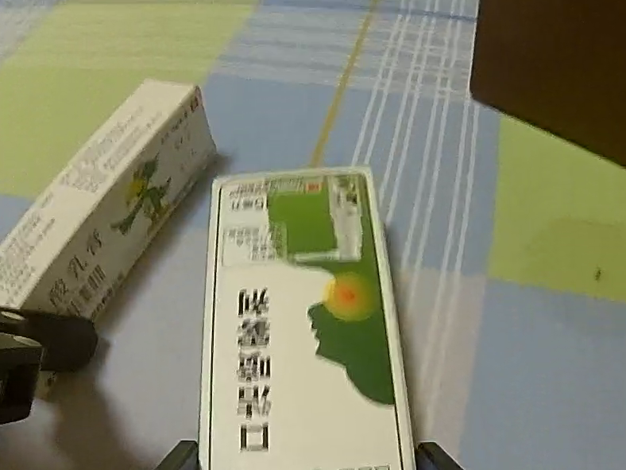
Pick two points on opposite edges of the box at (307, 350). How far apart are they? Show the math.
Actual size ≈ 4.9 cm
Edge pixels: (202, 357), (401, 345)
Apparent size = √((401 - 202)² + (357 - 345)²) = 199 px
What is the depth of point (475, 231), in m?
0.221
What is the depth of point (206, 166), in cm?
24.4
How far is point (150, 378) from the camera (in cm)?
19.9
